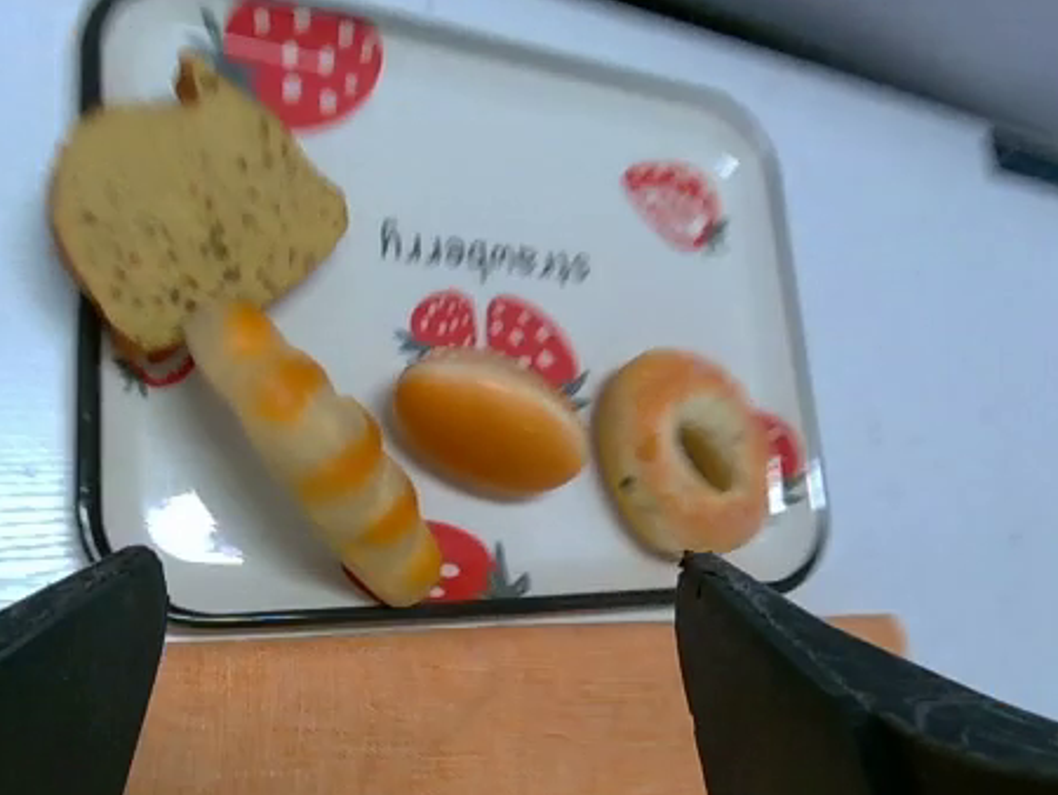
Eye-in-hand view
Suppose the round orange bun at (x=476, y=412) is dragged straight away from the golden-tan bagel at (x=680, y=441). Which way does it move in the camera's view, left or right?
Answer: left
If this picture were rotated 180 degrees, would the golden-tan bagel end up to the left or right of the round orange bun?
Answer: left
